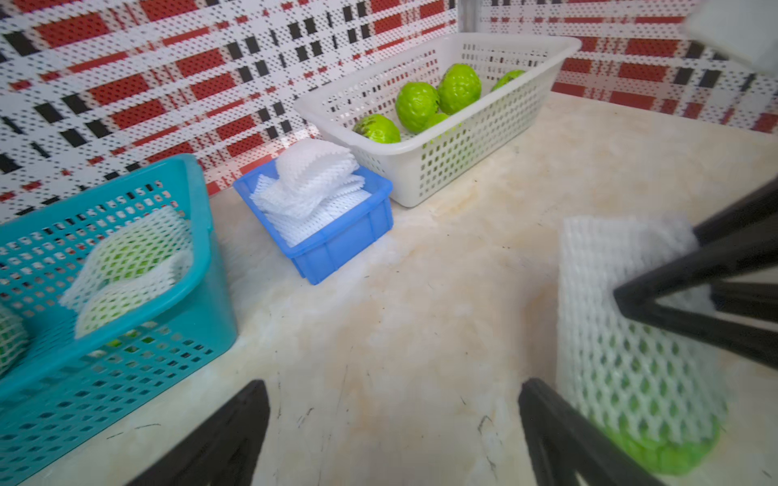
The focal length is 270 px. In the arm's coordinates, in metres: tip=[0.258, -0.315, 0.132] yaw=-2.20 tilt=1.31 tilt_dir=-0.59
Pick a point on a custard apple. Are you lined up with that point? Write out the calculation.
Custard apple: pixel (665, 452)
Where the gripper would land if lowered vertically: (426, 472)
Error right in the image ≈ 0.113 m
Error up in the image ≈ -0.007 m (measured in the arm's xy plane; from this camera angle, the point appears above the landing spot)
Image right, in the arm's axes = (cos(yaw), sin(yaw)) = (cos(-2.20), sin(-2.20)) = (-0.589, -0.808)
Image up, in the arm's axes = (-sin(yaw), cos(yaw)) = (0.808, -0.589)
Move = error right × image right + error up × image up = 0.113 × (-0.589, -0.808) + (-0.007) × (0.808, -0.589) = (-0.072, -0.087) m
Goal = tip + move = (0.258, -0.315) + (-0.072, -0.087) = (0.186, -0.402) m
Distance to move = √((-0.072)² + (-0.087)²) = 0.113 m
Lined up (within 0.02 m)? 0.113 ≥ 0.02, so no
